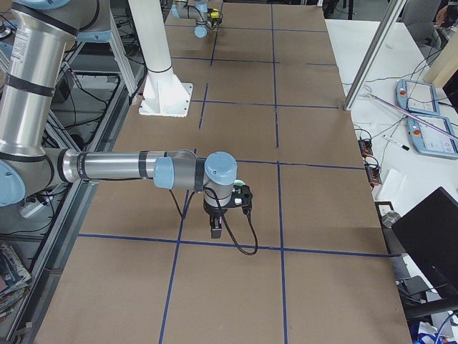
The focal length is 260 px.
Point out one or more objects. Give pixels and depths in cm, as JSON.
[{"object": "grabber reacher tool", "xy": [386, 102], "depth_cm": 164.2}, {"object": "black laptop", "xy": [429, 231], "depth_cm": 82.4}, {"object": "silver metal cylinder", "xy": [390, 218], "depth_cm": 109.9}, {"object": "aluminium profile post", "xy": [393, 14], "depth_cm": 101.7}]
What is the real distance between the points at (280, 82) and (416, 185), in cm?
90.7
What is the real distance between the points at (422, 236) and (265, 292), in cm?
54.6
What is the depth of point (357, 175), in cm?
120.2
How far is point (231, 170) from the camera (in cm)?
59.9
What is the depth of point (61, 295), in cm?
91.4
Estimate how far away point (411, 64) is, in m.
1.861
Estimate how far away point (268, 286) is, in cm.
93.3
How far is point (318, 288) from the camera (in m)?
0.930
